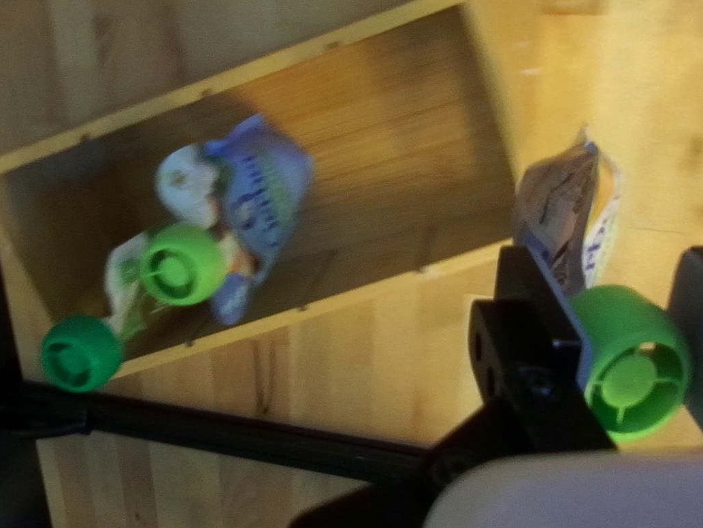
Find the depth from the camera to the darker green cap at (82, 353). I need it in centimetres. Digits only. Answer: 29.9
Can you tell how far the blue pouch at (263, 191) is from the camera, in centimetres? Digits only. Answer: 35.6
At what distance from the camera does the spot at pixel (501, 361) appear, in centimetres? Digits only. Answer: 12.9
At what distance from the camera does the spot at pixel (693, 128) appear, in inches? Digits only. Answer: 14.5
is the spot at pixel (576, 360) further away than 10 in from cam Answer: no
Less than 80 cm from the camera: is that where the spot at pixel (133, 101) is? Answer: yes
